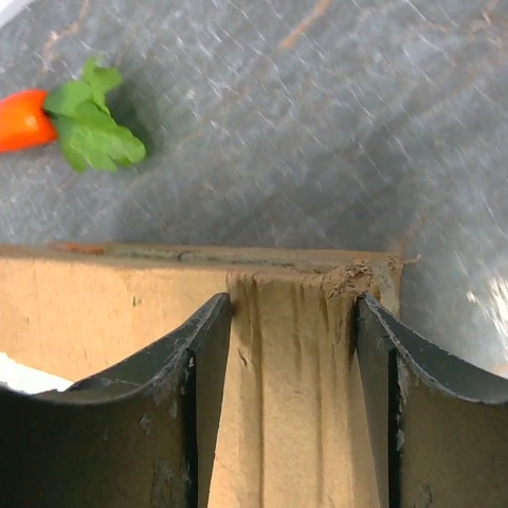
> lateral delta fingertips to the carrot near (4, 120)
Left 9.6 inches
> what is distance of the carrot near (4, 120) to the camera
13.7 inches
